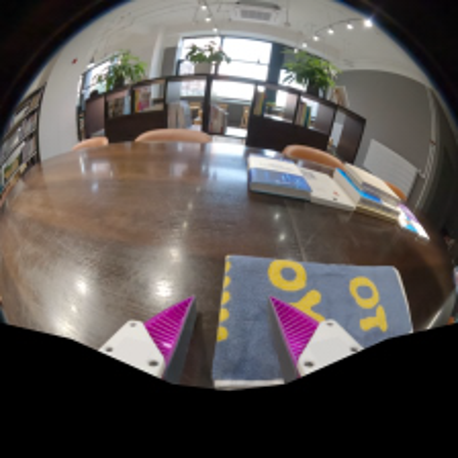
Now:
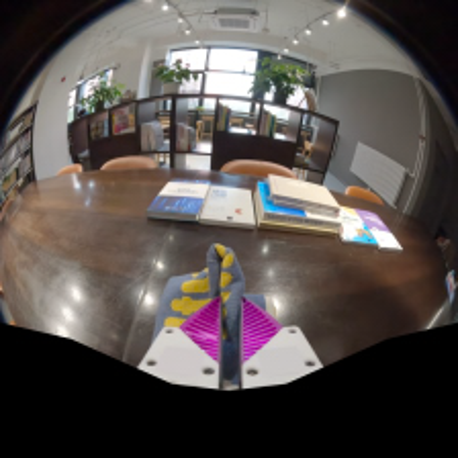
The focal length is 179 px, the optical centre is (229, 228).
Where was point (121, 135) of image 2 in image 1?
[146, 113]
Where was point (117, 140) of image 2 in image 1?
[140, 117]
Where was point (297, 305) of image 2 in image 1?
[400, 274]
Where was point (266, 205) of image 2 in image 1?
[357, 190]
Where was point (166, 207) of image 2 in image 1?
[276, 181]
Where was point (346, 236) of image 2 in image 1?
[401, 223]
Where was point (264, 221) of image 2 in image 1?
[359, 205]
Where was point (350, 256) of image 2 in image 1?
[407, 240]
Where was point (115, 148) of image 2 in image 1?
[137, 126]
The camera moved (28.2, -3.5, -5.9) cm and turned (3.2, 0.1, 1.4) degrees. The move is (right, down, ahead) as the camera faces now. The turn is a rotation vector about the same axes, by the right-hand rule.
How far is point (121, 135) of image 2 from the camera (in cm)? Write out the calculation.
In image 1: (146, 113)
Lens distortion: too large to triangulate
Depth ≈ 136.6 cm
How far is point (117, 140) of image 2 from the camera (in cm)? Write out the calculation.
In image 1: (140, 117)
Lens distortion: too large to triangulate
Depth ≈ 138.9 cm
